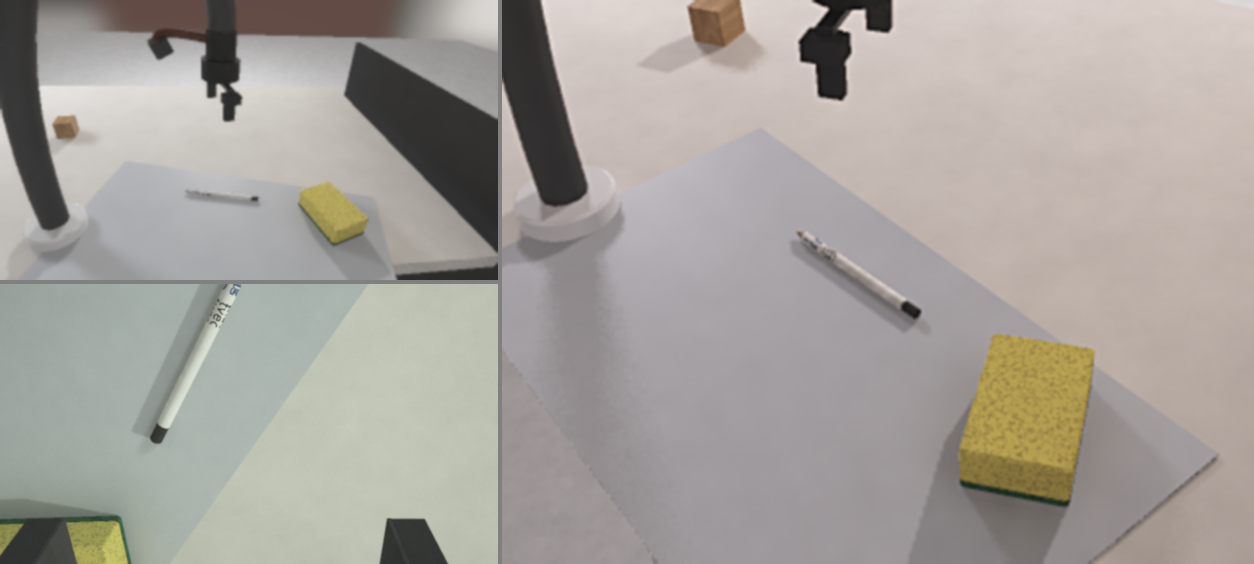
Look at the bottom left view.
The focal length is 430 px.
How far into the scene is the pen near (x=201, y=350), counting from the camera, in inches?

10.6in.

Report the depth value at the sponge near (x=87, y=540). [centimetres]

31.0cm.

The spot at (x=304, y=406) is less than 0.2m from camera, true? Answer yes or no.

No.

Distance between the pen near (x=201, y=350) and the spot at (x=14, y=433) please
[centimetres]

15.2cm.

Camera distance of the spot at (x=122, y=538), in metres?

0.335m.

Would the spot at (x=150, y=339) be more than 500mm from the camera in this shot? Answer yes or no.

No.

